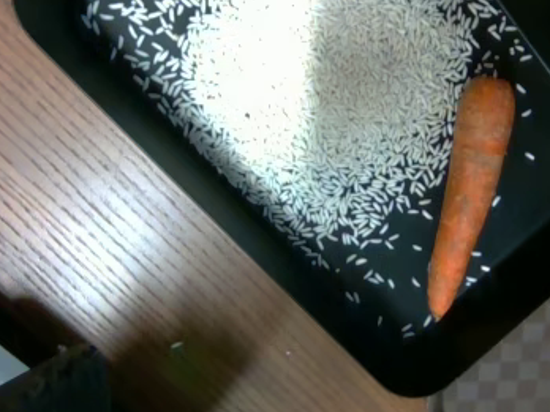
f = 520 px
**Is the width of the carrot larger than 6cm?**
No

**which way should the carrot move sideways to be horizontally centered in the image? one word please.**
Left

